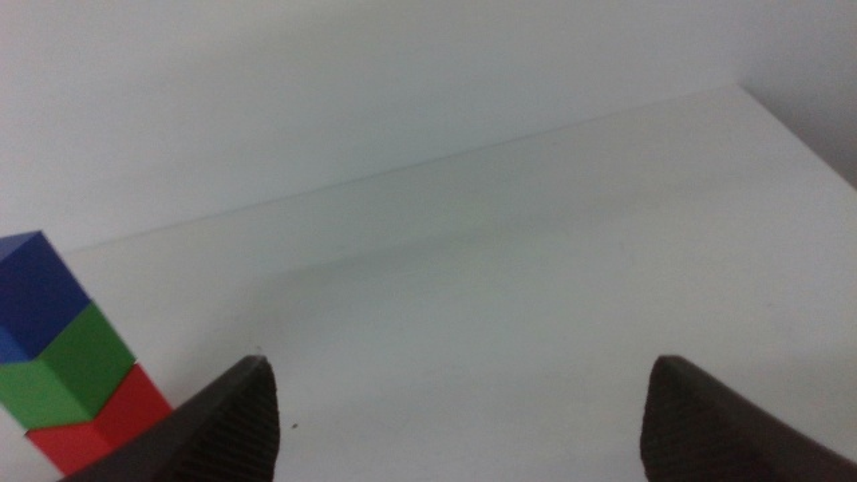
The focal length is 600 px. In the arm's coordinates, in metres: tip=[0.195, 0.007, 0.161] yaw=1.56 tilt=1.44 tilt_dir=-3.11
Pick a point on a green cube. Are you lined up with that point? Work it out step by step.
Green cube: pixel (58, 387)
Spot straight below the gripper: below the picture
Error right in the picture ≈ -0.239 m
Error up in the picture ≈ 0.161 m
Picture right, in the arm's axes = (cos(yaw), sin(yaw)) = (cos(1.56), sin(1.56)) = (0.011, 1.000)
Picture up, in the arm's axes = (-sin(yaw), cos(yaw)) = (-1.000, 0.011)
Move = error right × picture right + error up × picture up = -0.239 × (0.011, 1.000) + 0.161 × (-1.000, 0.011) = (-0.164, -0.237) m
Target = tip + move = (0.195, 0.007) + (-0.164, -0.237) = (0.031, -0.230) m
Distance to move = √((-0.164)² + (-0.237)²) = 0.288 m
Lined up (within 0.02 m)? 0.288 ≥ 0.02, so no
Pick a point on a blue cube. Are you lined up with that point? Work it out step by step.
Blue cube: pixel (43, 296)
Spot straight below the gripper: below the picture
Error right in the picture ≈ -0.232 m
Error up in the picture ≈ 0.182 m
Picture right, in the arm's axes = (cos(yaw), sin(yaw)) = (cos(1.56), sin(1.56)) = (0.011, 1.000)
Picture up, in the arm's axes = (-sin(yaw), cos(yaw)) = (-1.000, 0.011)
Move = error right × picture right + error up × picture up = -0.232 × (0.011, 1.000) + 0.182 × (-1.000, 0.011) = (-0.185, -0.230) m
Target = tip + move = (0.195, 0.007) + (-0.185, -0.230) = (0.010, -0.223) m
Distance to move = √((-0.185)² + (-0.230)²) = 0.295 m
Lined up (within 0.02 m)? 0.295 ≥ 0.02, so no
